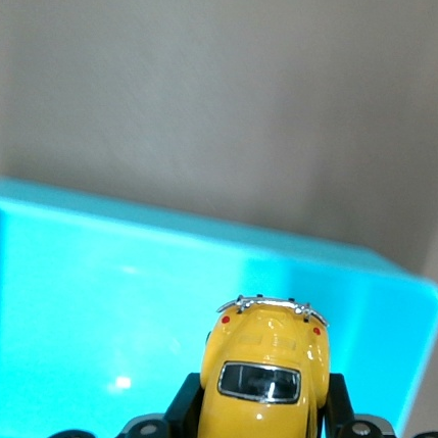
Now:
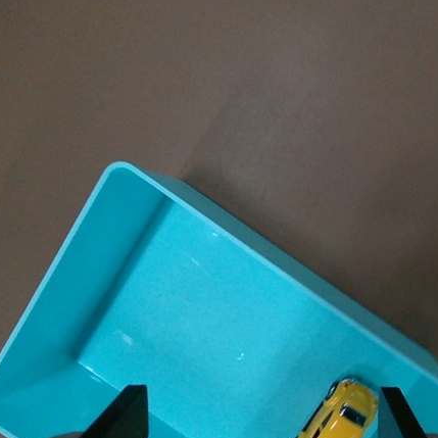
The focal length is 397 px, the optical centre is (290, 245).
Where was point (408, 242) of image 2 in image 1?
[356, 162]
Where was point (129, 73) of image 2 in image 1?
out of view
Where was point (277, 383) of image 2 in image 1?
hidden
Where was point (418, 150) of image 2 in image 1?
[334, 52]
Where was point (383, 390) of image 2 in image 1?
on the gripper
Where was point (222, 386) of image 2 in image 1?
hidden
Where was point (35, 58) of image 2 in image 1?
out of view
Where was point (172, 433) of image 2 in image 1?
out of view
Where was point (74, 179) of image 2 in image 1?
out of view
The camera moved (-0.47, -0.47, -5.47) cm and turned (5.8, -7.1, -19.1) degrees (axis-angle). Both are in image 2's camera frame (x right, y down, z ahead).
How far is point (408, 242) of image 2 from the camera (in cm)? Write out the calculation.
Match in image 1: (356, 162)
Lens distortion: small
Corrected for the turn = (356, 162) rotated by (-5.8, 7.1, 19.1) degrees = (423, 235)
Disparity in x = 423 - 408 = 15 px
Pixels from centre = 423 - 290 = 133 px
Depth = (focal length * move right - pixels from centre * move ahead) / disparity = (397 * (-0.47) - 133 * (-5.47)) / 15 = (-186.59 - (-727.51)) / 15 = 540.92 / 15 = 36.1 cm
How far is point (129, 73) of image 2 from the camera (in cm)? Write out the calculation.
Match in image 1: out of view, so can't triangulate
Depth ≈ 35.4 cm
